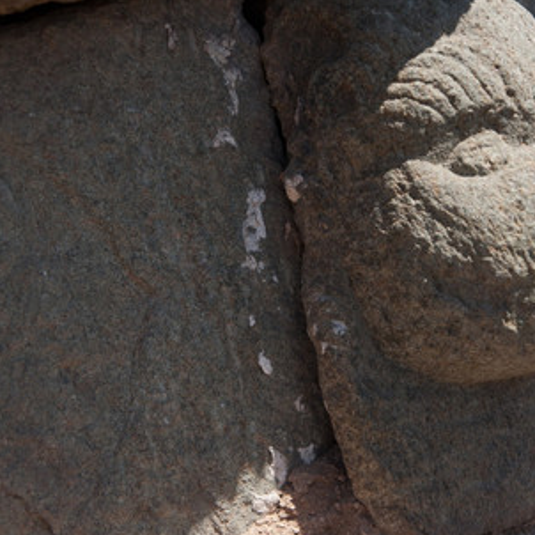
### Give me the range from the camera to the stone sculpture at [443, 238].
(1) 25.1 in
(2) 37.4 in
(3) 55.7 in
(2) 37.4 in

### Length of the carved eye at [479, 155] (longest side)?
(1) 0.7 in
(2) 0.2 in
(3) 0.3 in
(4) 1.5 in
(4) 1.5 in

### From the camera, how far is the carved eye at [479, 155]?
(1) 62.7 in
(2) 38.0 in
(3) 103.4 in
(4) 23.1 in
(2) 38.0 in

